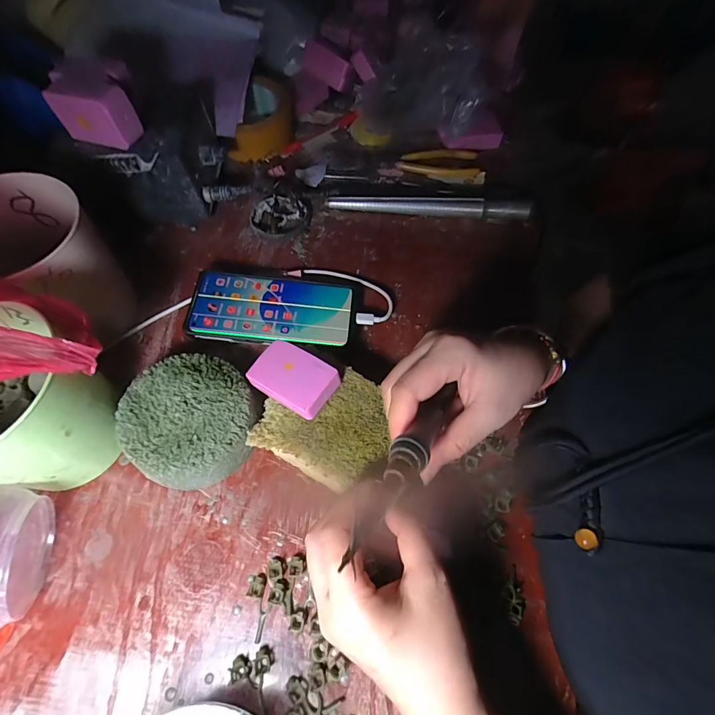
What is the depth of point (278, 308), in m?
0.369
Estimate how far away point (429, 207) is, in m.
0.449
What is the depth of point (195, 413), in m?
0.292
